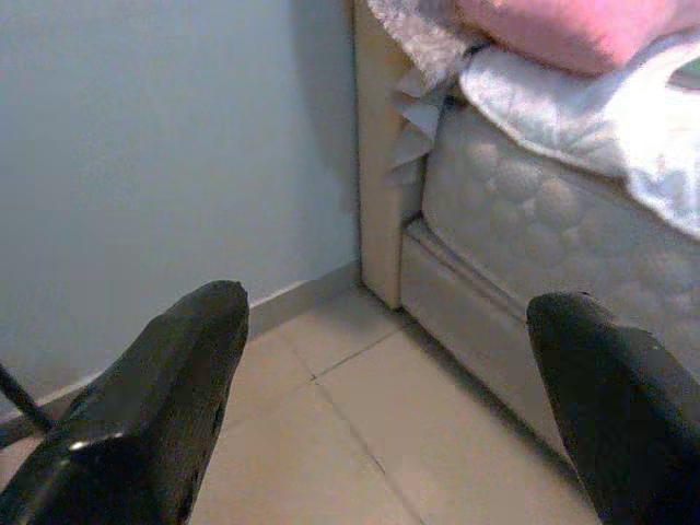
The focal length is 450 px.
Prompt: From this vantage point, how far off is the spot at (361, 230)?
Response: About 41.1 in.

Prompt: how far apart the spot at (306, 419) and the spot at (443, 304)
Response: About 14.0 in.

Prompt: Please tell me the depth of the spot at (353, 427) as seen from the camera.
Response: About 34.4 in.

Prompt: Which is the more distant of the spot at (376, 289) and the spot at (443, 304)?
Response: The spot at (376, 289).

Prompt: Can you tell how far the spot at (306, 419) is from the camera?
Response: About 34.9 in.

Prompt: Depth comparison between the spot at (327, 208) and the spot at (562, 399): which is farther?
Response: The spot at (327, 208).

